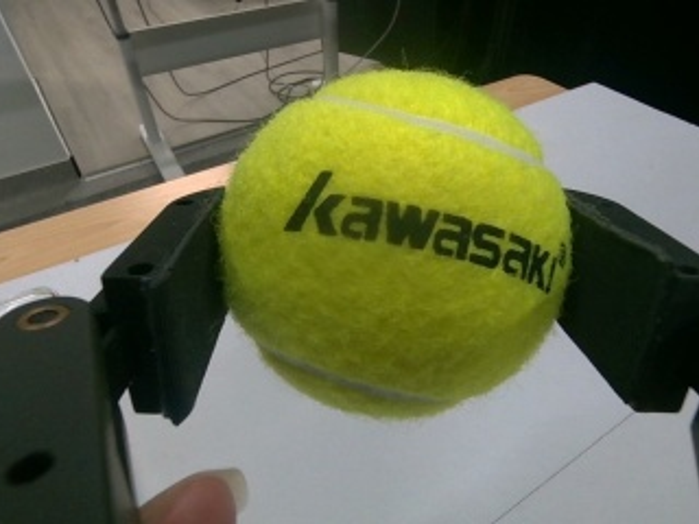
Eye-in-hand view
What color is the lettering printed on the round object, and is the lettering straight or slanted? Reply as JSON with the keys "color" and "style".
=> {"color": "black", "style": "slanted"}
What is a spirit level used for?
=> A spirit level is used to check whether a surface is perfectly horizontal or vertical.
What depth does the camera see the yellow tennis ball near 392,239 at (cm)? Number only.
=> 6.1
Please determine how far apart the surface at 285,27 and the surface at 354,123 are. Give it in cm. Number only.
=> 189.2
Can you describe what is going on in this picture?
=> A black two-fingered gripper is holding a bright yellow ball above a white surface with a wooden edge. Part of a person's finger shows at the bottom. In the background there is a grey floor with loose cables and a pale metal frame.
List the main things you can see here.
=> I can see a tennis ball, black gripper jaws, a fingertip, a white tabletop with a wooden edge, cables and a metal frame.
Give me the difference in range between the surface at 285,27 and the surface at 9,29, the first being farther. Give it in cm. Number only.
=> 30.9
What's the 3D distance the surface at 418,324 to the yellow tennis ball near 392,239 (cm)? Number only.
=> 1.2
